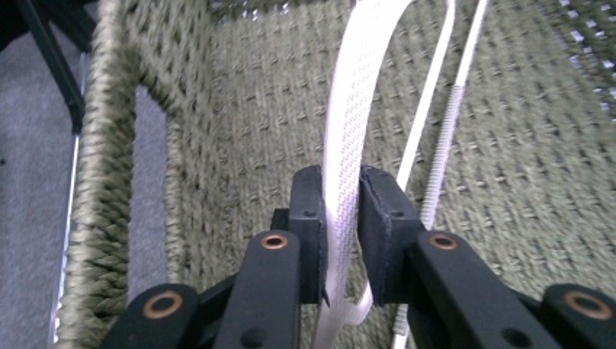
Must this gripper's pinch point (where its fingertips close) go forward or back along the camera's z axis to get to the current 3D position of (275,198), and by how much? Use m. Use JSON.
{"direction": "forward", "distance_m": 0.081}

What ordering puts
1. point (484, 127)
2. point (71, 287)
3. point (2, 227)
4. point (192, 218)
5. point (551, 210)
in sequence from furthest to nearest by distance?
point (2, 227) → point (484, 127) → point (551, 210) → point (192, 218) → point (71, 287)

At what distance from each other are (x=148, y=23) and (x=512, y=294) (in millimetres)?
146

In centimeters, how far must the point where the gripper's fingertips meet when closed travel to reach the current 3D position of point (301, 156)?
9.4

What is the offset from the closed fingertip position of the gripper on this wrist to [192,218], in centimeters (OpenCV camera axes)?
(-6.0, 1.2, 2.3)

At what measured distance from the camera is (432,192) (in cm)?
18.7

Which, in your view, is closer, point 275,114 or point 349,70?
point 349,70

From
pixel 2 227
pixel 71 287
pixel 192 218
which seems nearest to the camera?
pixel 71 287

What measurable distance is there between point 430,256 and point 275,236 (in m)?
0.03

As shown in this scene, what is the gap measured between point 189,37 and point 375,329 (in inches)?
7.48

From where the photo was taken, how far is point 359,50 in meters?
0.08

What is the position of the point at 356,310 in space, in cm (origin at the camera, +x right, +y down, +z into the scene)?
(2.3, 6.6, 15.2)

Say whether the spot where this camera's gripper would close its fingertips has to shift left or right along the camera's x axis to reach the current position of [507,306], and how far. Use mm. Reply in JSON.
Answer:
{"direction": "right", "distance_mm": 24}

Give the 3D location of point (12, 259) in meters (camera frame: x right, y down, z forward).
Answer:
(-0.859, 0.246, 0.909)

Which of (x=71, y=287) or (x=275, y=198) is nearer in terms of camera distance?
(x=71, y=287)

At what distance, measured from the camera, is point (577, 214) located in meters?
0.18

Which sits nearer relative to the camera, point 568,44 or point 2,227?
point 568,44

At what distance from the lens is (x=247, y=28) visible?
248 millimetres

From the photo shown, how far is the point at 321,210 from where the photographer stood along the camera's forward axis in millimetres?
84

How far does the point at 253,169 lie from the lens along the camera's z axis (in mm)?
203

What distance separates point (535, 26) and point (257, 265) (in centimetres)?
27.1

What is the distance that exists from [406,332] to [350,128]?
12.6cm

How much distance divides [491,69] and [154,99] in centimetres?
21.5

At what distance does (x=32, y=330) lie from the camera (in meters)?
0.83

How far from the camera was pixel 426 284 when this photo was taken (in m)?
0.06

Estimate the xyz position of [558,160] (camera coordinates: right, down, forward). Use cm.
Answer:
(15.1, -0.8, 18.8)

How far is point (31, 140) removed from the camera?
1.06 meters
